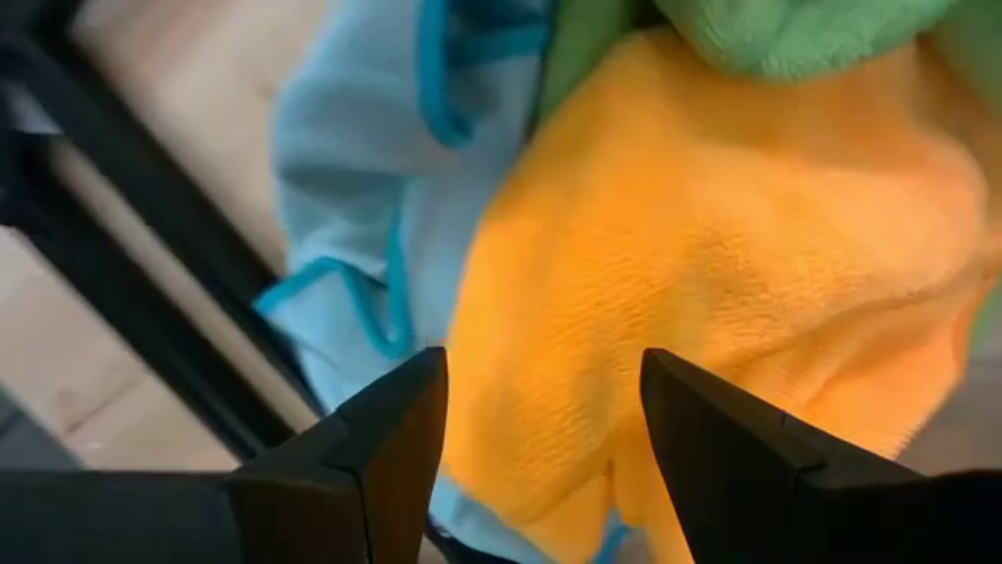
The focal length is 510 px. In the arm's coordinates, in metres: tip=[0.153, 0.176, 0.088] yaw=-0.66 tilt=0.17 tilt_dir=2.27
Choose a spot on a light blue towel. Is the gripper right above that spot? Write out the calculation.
Light blue towel: at (409, 96)
Spot straight below the gripper: (557, 340)
Offset right in the image: about -0.038 m
Offset up in the image: about 0.058 m
Image right, in the arm's axes = (cos(yaw), sin(yaw)) = (cos(-0.66), sin(-0.66)) = (0.790, -0.613)
Image up, in the arm's axes = (-sin(yaw), cos(yaw)) = (0.613, 0.790)
Move = offset right * image right + offset up * image up = -0.038 * (0.790, -0.613) + 0.058 * (0.613, 0.790) = (0.006, 0.069) m
Target = tip + move = (0.153, 0.176) + (0.006, 0.069) = (0.159, 0.245) m
Length of the move = sqrt(0.006^2 + 0.069^2) = 0.069 m
Lined up (within 0.02 m)? 0.069 >= 0.02, so no
